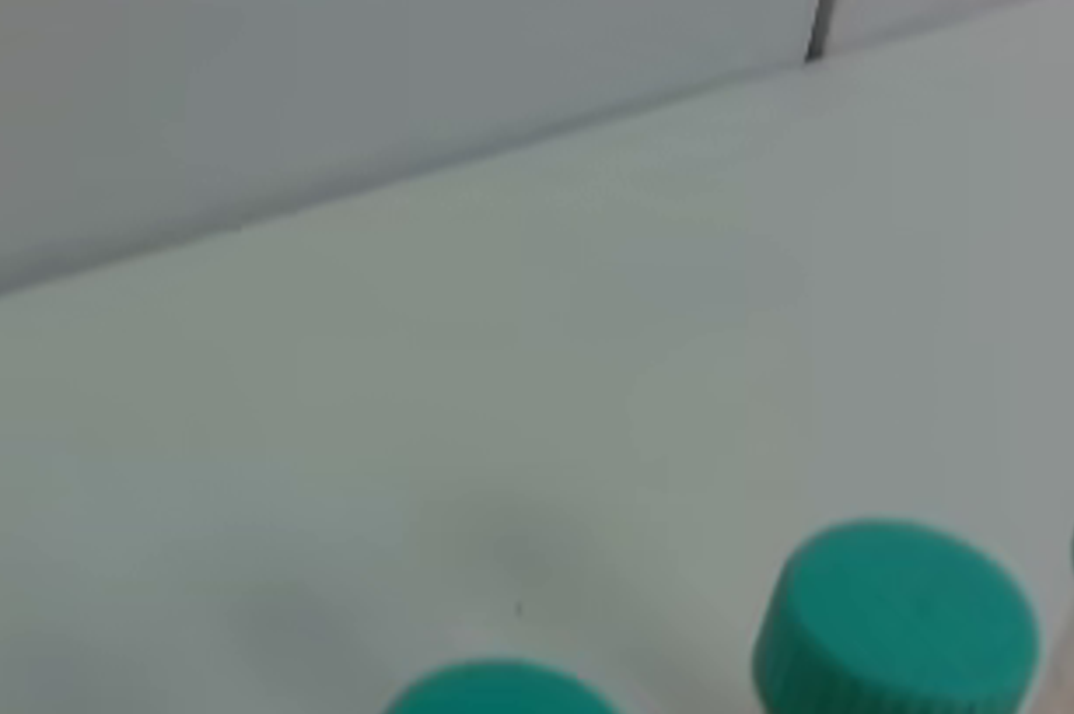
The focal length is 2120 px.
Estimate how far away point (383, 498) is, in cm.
40.5
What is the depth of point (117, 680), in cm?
36.5
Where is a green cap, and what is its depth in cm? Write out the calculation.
Location: (893, 663)
Edges: (771, 608), (1021, 699)
Apparent size = √((1021 − 771)² + (699 − 608)²) = 266 px
Physical size ≈ 2.2 cm
Distance = focal length × physical size / apparent size = 2120 × 2.2 / 266 = 17.5 cm
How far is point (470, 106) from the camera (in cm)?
49.8
